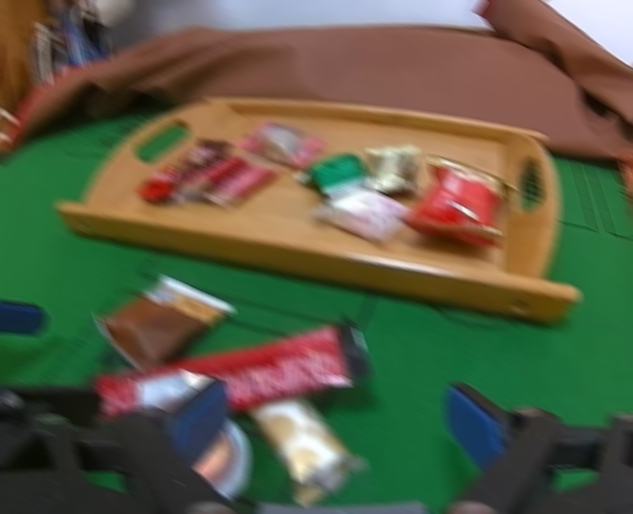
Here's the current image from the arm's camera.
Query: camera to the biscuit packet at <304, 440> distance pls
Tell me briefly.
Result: The depth is 175 millimeters.
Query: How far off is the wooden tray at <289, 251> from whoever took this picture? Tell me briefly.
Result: Depth: 264 millimeters.
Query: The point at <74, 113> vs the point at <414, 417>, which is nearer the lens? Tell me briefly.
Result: Closer: the point at <414, 417>
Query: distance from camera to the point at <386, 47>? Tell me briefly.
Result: 501 millimeters.
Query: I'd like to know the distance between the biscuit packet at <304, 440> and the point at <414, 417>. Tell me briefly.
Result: Just about 56 millimeters.
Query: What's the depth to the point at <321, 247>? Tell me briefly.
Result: 258 millimeters.
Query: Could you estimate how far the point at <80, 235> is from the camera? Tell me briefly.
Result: 340 millimeters, roughly.
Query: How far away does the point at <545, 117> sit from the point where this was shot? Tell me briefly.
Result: Looks like 419 millimeters.
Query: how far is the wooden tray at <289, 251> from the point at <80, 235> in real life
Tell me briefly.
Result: It comes to 199 millimeters.
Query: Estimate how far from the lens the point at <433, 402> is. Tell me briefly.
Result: The depth is 202 millimeters.
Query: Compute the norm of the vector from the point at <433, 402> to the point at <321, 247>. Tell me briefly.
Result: Close to 108 millimeters.
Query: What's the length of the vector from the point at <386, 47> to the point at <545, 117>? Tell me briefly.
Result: Just about 209 millimeters.
